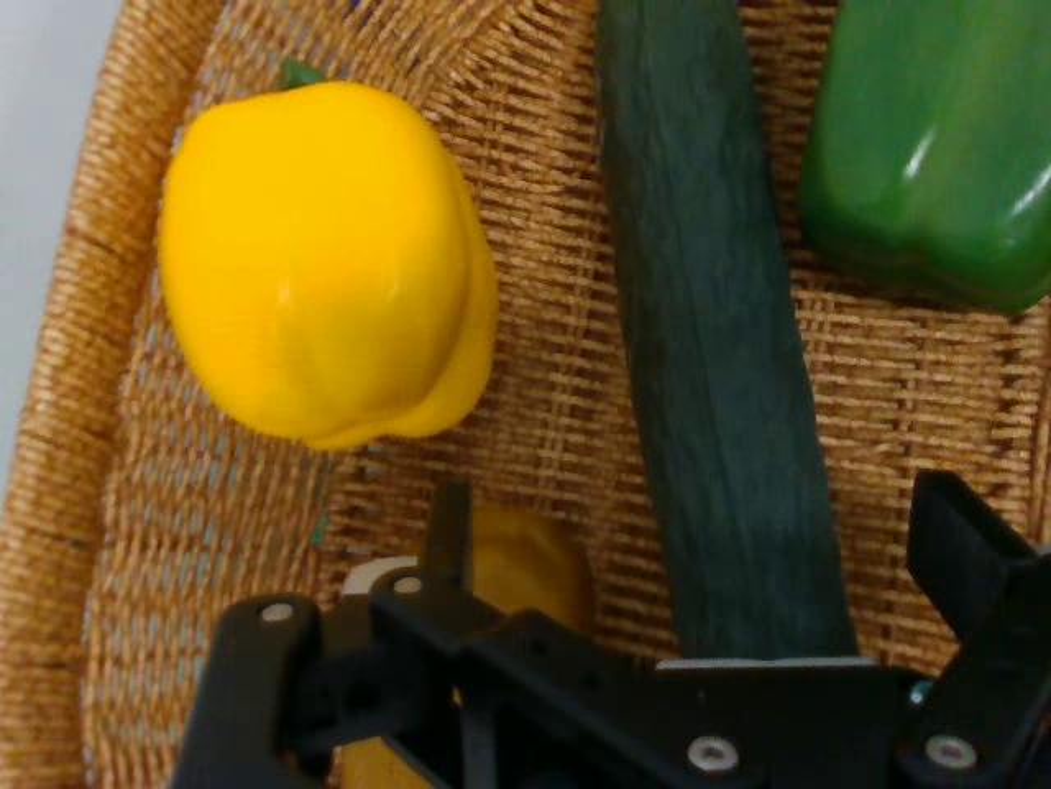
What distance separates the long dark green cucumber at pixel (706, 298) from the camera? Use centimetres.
approximately 21.1 cm
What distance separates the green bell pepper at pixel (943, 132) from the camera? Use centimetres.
approximately 18.8 cm
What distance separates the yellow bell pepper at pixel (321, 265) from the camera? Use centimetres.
approximately 20.5 cm
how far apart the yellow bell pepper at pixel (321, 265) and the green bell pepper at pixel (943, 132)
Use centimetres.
approximately 12.4 cm
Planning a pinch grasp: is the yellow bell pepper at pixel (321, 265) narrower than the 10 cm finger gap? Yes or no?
yes
